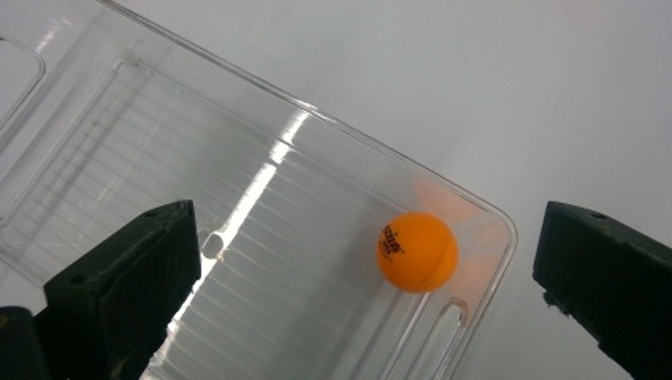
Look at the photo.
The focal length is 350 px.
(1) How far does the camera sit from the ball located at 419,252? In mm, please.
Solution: 159
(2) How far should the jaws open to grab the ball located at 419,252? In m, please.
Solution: 0.039
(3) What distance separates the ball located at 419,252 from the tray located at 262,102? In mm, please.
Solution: 144
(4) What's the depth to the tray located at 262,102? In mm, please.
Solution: 231
